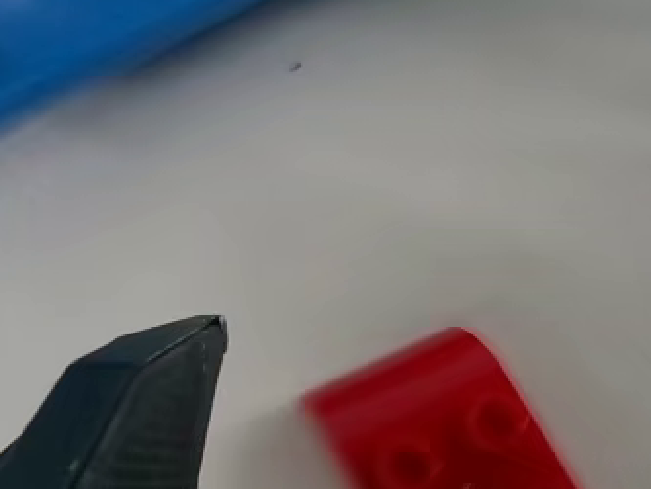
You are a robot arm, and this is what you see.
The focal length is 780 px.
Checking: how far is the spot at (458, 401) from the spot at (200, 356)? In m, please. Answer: 0.045m
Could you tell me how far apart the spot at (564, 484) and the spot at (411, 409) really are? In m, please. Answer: 0.026m
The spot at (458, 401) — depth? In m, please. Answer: 0.119m
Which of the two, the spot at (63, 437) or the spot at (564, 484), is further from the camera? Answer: the spot at (564, 484)
